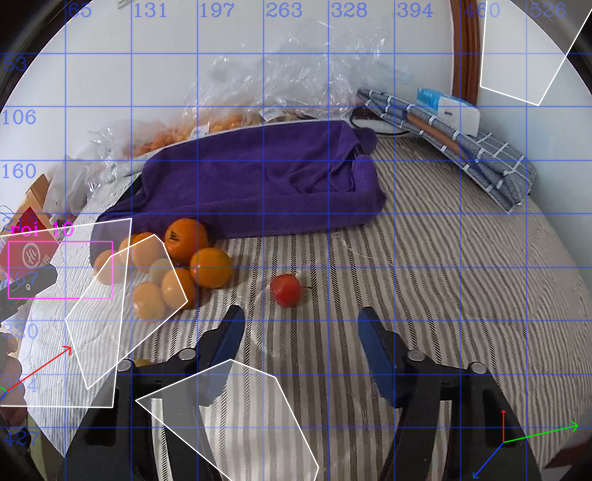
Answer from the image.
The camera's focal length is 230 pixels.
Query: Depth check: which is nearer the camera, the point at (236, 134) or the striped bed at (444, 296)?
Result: The striped bed at (444, 296)
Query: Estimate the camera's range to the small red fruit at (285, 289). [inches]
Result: 6.0 inches
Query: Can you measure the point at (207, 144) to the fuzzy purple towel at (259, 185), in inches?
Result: 6.7 inches
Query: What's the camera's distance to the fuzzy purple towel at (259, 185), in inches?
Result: 10.1 inches
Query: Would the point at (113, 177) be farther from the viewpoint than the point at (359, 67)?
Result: Yes
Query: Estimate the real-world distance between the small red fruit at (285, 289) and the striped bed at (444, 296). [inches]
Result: 4.8 inches
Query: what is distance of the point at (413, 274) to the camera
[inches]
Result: 6.6 inches
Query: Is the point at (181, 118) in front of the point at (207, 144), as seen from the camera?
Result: No
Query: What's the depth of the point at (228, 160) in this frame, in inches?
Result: 12.4 inches
